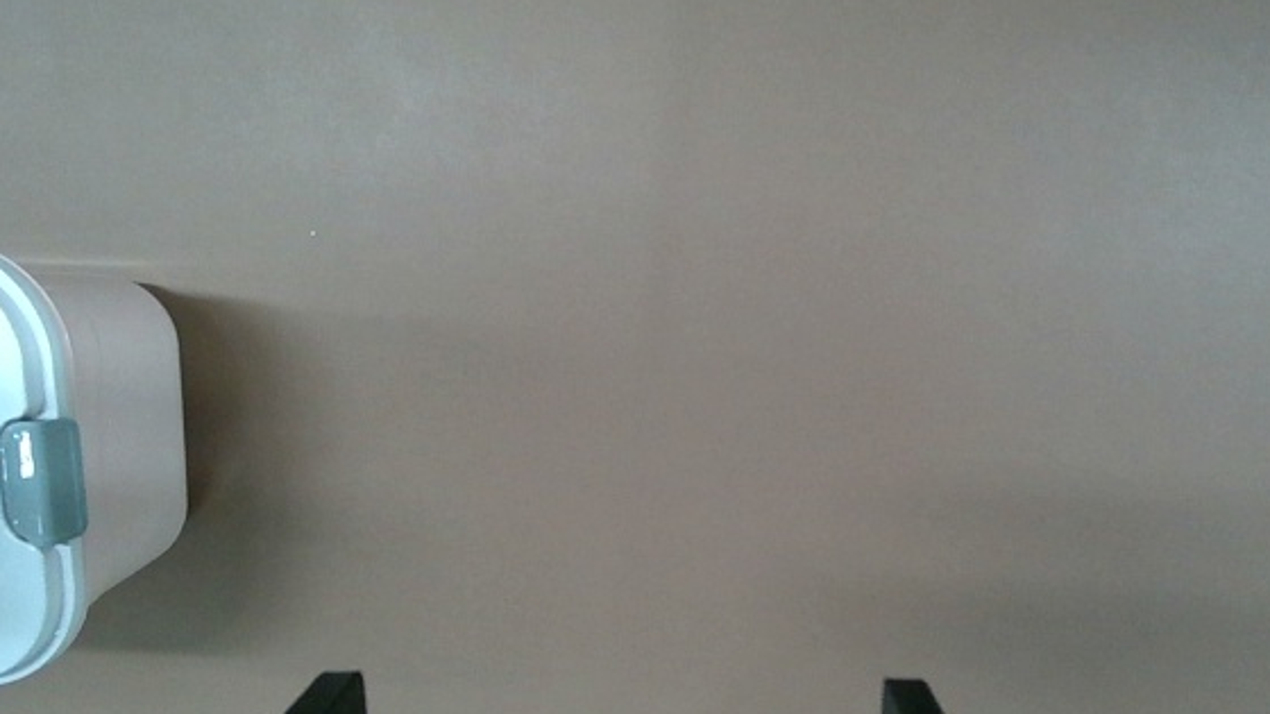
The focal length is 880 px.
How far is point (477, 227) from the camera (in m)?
0.57
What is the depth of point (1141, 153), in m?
0.54
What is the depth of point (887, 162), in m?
0.55
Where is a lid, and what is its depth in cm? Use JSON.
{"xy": [21, 481], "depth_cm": 40.4}
